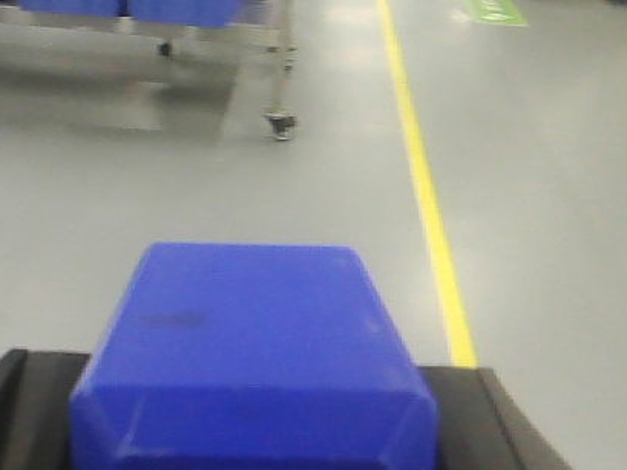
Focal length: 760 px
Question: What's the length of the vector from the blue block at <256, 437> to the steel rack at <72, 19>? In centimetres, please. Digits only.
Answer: 247.3

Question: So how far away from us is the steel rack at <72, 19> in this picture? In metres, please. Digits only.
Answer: 2.332

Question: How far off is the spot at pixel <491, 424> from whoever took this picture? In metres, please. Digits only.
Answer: 0.098

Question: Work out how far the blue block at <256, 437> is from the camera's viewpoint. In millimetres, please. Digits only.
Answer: 82

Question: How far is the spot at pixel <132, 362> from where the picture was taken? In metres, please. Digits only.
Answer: 0.091

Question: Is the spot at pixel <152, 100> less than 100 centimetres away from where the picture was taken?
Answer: No

